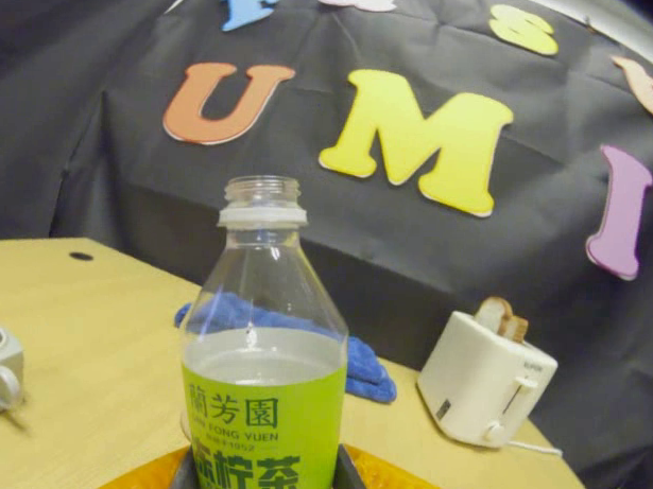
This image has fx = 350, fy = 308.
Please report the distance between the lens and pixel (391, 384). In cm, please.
44.2 centimeters
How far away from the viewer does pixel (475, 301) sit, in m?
0.583 meters
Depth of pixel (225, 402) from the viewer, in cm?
8.3 centimeters
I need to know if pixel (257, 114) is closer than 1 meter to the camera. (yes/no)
Yes
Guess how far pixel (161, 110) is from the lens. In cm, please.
80.9 centimeters
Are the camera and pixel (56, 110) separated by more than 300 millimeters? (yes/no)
Yes
